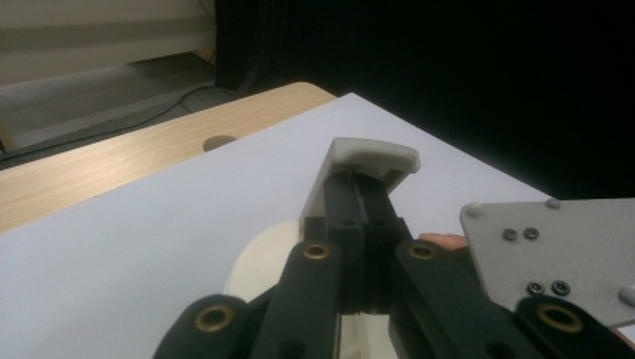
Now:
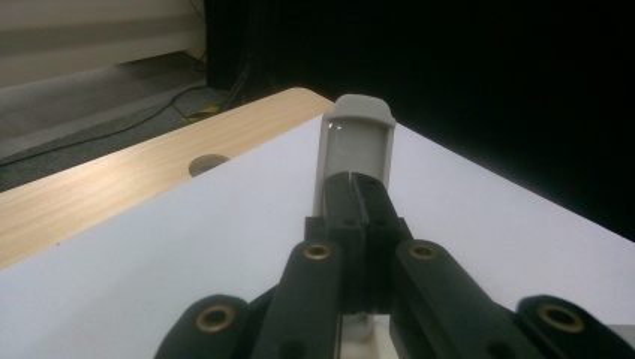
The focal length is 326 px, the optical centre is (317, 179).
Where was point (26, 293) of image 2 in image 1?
[64, 235]
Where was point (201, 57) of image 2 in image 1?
[210, 58]
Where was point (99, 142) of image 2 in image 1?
[110, 137]
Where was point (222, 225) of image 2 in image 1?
[228, 192]
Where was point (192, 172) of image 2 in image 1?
[204, 147]
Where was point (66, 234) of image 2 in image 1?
[93, 195]
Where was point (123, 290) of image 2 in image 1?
[144, 238]
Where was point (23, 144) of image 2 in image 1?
[38, 136]
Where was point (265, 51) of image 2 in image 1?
[272, 52]
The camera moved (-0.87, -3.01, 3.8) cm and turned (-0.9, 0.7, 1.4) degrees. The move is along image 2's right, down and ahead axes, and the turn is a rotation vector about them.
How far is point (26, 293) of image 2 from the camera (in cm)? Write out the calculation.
Same point in image 1: (64, 235)
Lens distortion: small
Corrected for the turn = (64, 235) rotated by (0.9, -0.7, -1.4) degrees = (60, 237)
Disparity in y = 237 − 293 = -56 px
Pixels from centre = 237 − 179 = 58 px
Depth = (focal length × move down − pixels from centre × move ahead) / disparity = (326 × (-3.01) − 58 × 3.8) / (-56) = (-981.26 − 220.4) / (-56) = -1201.66 / (-56) = 21.5 cm
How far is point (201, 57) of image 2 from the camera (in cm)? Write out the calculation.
Same point in image 1: (210, 58)
Lens distortion: small
Corrected for the turn = (210, 58) rotated by (0.9, -0.7, -1.4) degrees = (202, 54)
Disparity in y = 54 − 57 = -3 px, too small to triangulate
Depth ≈ 195.0 cm
